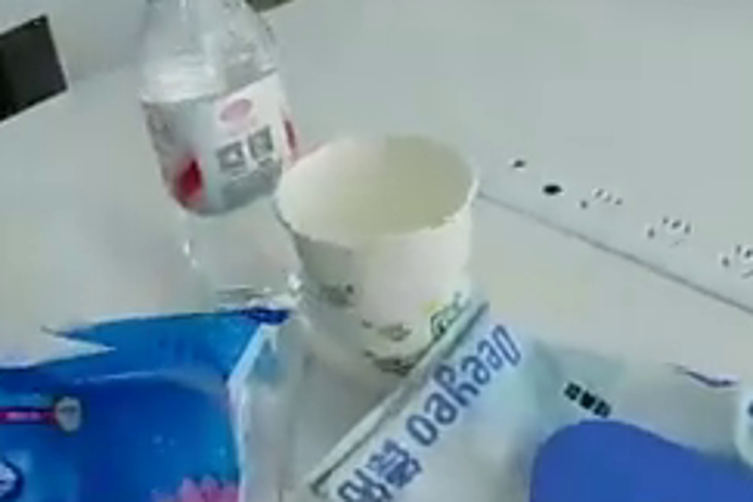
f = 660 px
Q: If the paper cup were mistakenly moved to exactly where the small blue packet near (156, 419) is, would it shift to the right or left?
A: left
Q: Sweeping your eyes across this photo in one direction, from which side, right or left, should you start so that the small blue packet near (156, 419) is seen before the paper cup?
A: left
